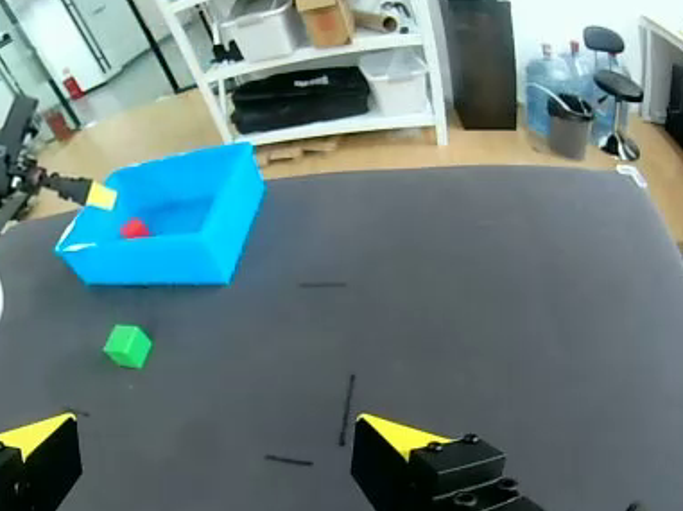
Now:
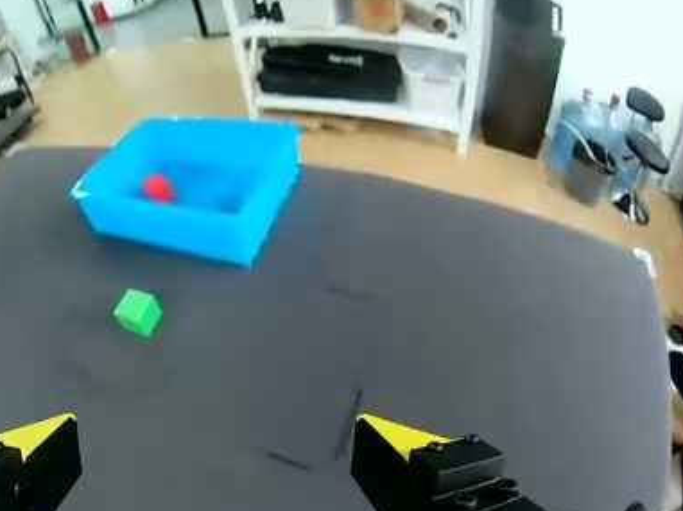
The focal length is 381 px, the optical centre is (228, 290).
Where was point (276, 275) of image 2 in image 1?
[254, 284]
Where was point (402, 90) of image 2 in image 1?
[371, 98]
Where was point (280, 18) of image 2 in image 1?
[239, 56]
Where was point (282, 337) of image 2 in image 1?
[267, 341]
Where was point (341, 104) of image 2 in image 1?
[318, 127]
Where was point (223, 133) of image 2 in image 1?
[185, 166]
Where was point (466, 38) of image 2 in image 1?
[418, 29]
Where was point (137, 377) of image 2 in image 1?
[133, 407]
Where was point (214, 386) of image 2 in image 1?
[206, 401]
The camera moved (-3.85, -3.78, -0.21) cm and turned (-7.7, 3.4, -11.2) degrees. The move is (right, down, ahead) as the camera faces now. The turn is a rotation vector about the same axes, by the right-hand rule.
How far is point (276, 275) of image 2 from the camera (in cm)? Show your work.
Match in image 1: (254, 284)
Lens distortion: small
Without the rotation = (254, 284) rotated by (7.7, -3.4, 11.2) degrees = (237, 236)
Parallax in x = 237 - 276 = -39 px
Pixels from centre = 237 - 228 = 9 px
Depth = (focal length × move right - pixels from centre × move ahead) / parallax = (381 × (-3.85) - 9 × (-0.21)) / (-39) = (-1466.85 - (-1.89)) / (-39) = -1464.96 / (-39) = 37.6 cm
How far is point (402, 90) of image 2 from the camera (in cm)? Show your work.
Match in image 1: (371, 98)
Lens distortion: too large to triangulate
Depth by eye ≈ 153.8 cm
